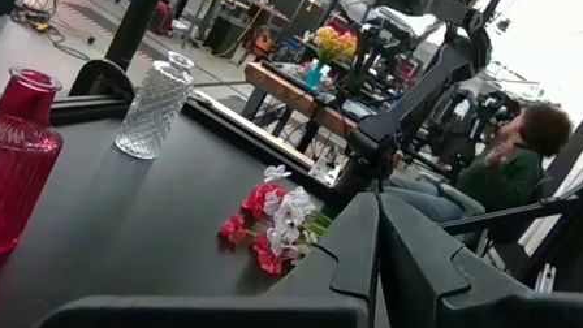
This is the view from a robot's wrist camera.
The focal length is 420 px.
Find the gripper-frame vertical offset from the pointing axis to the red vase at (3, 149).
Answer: 4.1 cm down
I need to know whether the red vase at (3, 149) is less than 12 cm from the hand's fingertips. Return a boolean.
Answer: False
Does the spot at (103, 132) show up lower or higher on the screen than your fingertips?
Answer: Higher
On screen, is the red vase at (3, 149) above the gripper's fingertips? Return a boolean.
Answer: True
